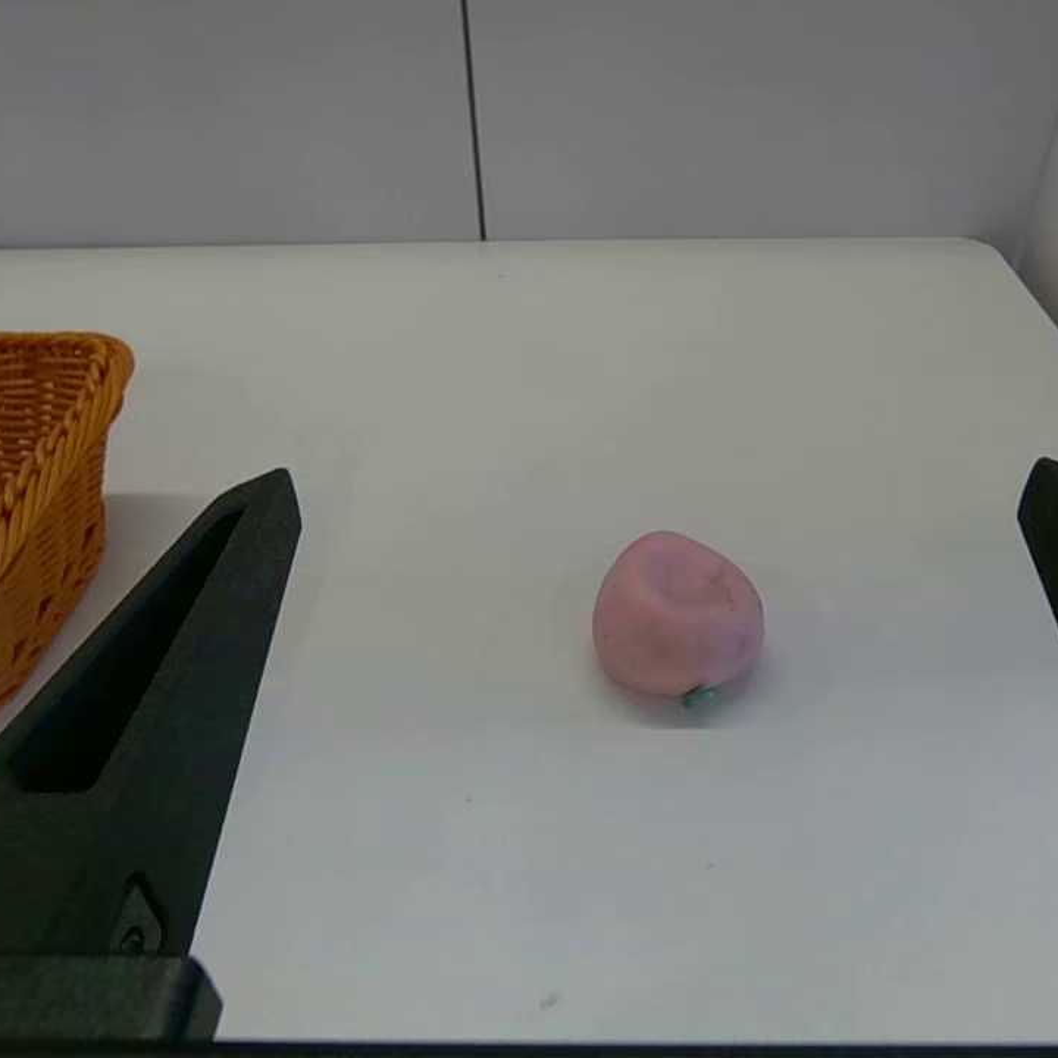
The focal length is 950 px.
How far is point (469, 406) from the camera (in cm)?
51.3
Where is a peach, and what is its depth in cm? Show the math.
Position in the image: (676, 600)
Opposite edges: (603, 585), (754, 660)
Span in the image = √((754 − 603)² + (660 − 585)²) = 169 px
True span ≈ 5.8 cm
Depth = focal length × true span ÷ span in the image = 950 × 5.8 ÷ 169 = 32.6 cm
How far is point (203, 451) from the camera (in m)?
0.49
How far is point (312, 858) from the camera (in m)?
0.30
